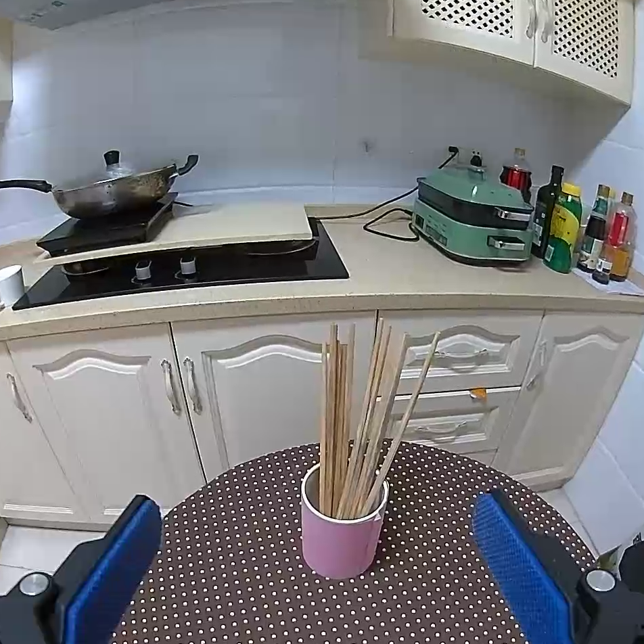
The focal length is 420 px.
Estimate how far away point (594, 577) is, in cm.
6.7
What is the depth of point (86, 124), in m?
0.92
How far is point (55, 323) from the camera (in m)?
0.70
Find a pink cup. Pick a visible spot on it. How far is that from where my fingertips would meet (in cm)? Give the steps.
Where the fingertips would meet: pixel (315, 491), depth ~ 13.1 cm
Pink cup: pixel (339, 548), depth ~ 36.6 cm
Ahead = object depth - fingertip depth = 36.6 - 13.1 = 23.5 cm
Right of the fingertips ~ 2.1 cm
Down from the fingertips ~ 12.0 cm
Distance = sqrt(ahead**2 + right**2 + down**2) = sqrt(23.5**2 + 2.1**2 + 12.0**2) = 26.5 cm
